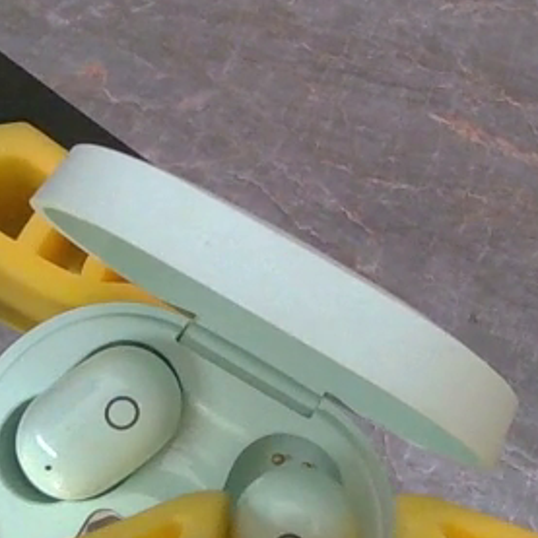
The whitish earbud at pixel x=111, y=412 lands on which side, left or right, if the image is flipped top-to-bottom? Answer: Left
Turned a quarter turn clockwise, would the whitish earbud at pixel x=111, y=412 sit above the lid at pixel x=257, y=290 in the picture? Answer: Yes
